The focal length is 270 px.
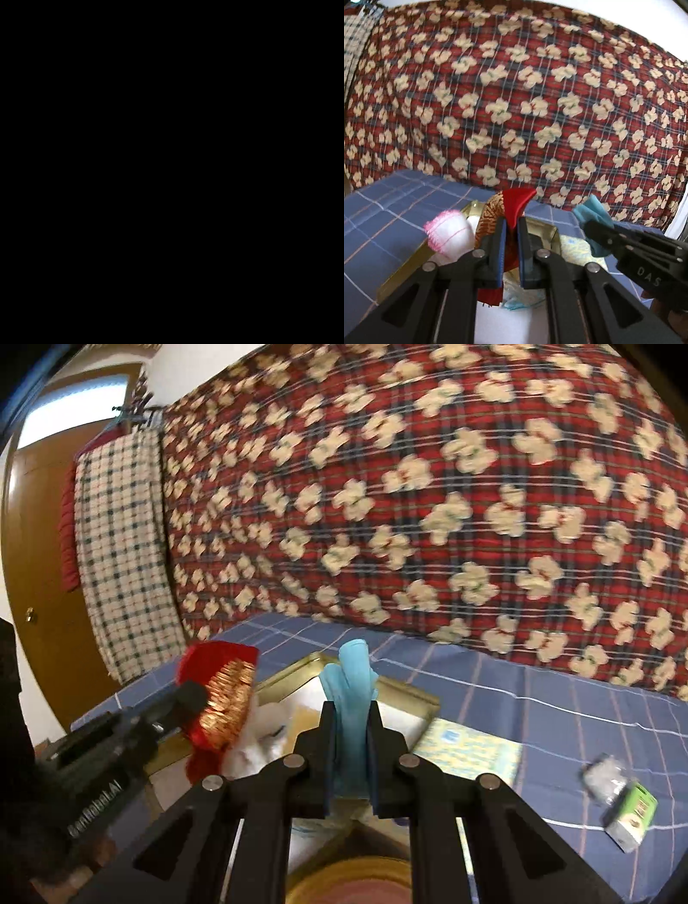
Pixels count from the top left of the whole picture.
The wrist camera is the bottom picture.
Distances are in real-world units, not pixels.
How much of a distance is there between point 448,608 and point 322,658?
224 millimetres

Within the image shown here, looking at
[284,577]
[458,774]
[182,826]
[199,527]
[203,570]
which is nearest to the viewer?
[182,826]

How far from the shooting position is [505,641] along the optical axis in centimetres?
39.5

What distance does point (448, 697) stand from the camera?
0.340 metres

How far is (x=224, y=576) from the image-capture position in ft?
2.436

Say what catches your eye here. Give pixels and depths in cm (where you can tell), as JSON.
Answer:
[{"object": "clear wrapper", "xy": [602, 775]}, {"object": "round gold tin lid", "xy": [349, 883]}, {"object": "blue checked tablecloth", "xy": [538, 697], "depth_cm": 30.3}, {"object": "green tissue packet", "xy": [632, 814]}, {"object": "yellow dotted tissue pack", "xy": [473, 749], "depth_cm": 19.2}, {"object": "light blue cloth", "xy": [351, 678], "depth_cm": 11.7}]

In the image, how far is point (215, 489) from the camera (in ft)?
1.833

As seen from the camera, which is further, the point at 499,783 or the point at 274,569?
the point at 274,569

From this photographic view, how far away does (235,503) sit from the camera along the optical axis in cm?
54.4

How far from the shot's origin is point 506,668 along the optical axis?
14.83 inches

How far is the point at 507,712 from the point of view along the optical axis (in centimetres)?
29.4

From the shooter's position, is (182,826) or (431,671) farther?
(431,671)

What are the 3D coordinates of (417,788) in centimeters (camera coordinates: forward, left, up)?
(6.5, -2.0, -4.2)

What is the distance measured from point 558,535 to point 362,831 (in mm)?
426

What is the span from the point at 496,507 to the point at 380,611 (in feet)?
0.915

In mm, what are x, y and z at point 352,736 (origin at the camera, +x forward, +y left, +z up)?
(104, -2, -39)

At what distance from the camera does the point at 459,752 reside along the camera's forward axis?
7.54 inches

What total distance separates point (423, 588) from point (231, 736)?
36.9 centimetres
